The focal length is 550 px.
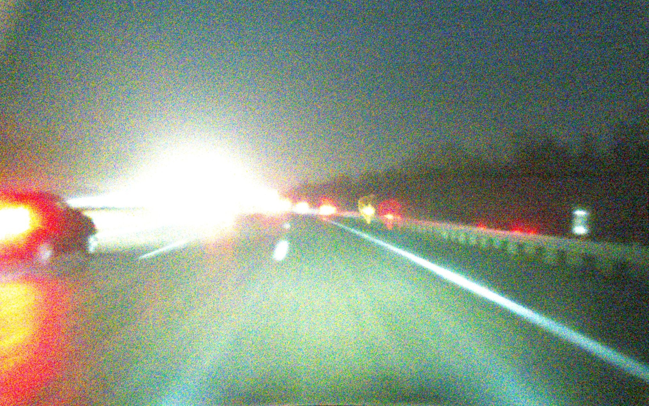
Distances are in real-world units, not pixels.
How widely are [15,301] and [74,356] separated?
145 inches

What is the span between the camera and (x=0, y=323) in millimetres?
6851

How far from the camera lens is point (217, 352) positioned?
5806 millimetres

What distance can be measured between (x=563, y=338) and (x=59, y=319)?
6296mm

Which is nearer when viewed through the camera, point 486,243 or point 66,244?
point 66,244

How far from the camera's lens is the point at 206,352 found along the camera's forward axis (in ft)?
18.9

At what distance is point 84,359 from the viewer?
17.8 feet

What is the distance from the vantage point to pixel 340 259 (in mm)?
14712

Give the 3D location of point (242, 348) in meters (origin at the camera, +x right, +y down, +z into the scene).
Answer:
(-0.94, 1.52, 5.85)

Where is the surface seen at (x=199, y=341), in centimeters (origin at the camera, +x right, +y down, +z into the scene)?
(-145, 150, 606)

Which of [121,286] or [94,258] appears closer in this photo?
[121,286]

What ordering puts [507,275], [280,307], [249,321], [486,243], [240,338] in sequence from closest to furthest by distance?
[240,338] → [249,321] → [280,307] → [507,275] → [486,243]

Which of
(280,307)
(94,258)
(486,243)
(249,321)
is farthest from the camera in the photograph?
(486,243)

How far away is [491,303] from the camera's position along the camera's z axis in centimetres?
852

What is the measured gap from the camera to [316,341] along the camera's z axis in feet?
20.2

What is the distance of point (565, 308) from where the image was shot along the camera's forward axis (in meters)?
8.01

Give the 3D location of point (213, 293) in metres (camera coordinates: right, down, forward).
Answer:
(-1.93, 1.49, 9.08)

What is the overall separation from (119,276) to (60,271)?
5.01 feet

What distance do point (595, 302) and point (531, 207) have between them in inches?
2304

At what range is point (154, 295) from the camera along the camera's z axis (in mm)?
8853

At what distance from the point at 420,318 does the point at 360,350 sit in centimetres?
174

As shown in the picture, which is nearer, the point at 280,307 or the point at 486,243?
the point at 280,307

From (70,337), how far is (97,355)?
928 millimetres
